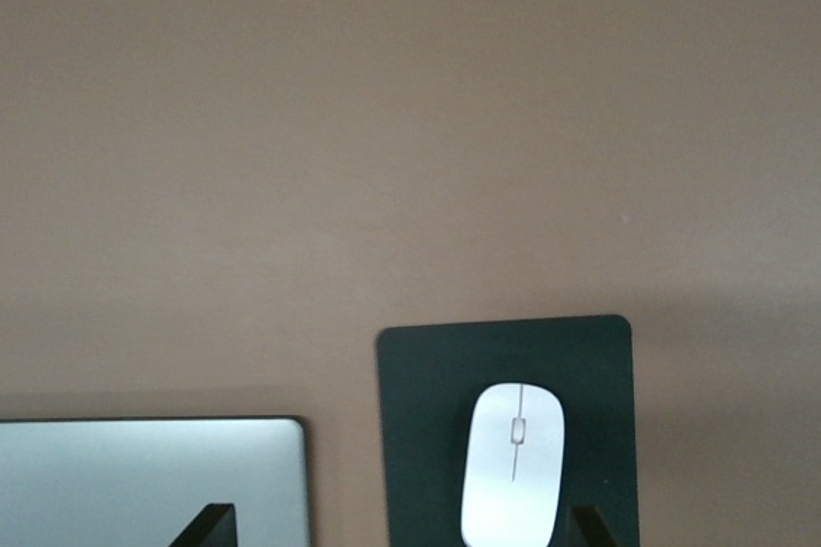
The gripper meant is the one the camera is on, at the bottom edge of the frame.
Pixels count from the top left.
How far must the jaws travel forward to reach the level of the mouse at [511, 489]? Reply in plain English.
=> Roughly 17.6 centimeters.
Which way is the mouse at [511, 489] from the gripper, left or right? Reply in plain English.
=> Should be right.
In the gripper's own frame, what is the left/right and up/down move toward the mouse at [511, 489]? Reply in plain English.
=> Go 5.6 centimeters to the right and 5.6 centimeters down.
